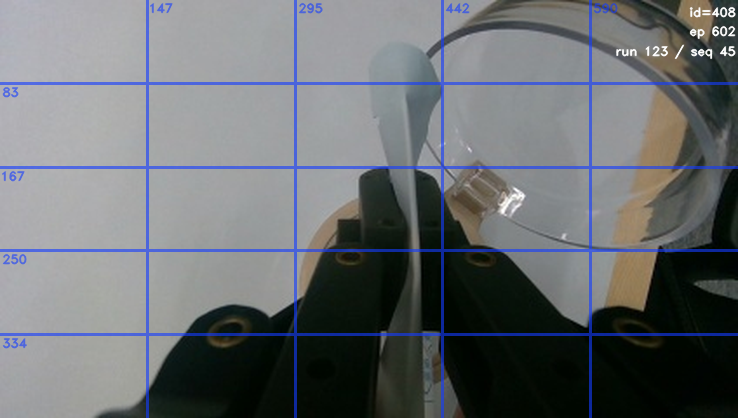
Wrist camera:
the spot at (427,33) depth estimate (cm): 27
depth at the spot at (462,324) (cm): 7
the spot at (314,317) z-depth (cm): 6
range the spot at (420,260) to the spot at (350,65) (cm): 21
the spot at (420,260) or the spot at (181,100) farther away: spot at (181,100)
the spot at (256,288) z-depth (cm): 25
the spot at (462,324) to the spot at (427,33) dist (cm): 25
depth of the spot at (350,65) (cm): 26
